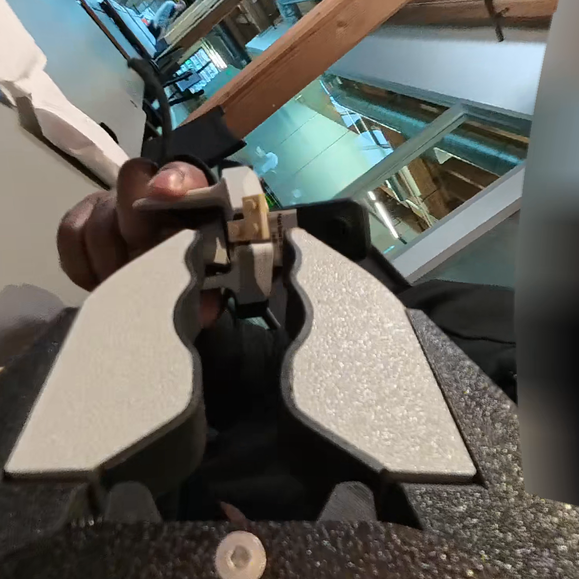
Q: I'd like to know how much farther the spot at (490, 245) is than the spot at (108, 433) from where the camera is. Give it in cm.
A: The spot at (490, 245) is farther from the camera than the spot at (108, 433) by 253.1 cm.
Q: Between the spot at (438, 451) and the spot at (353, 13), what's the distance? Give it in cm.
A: From the spot at (438, 451) to the spot at (353, 13) it is 183.2 cm.
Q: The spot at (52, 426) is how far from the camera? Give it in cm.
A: The camera sees the spot at (52, 426) at a depth of 6.5 cm.
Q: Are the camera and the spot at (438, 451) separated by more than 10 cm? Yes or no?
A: no
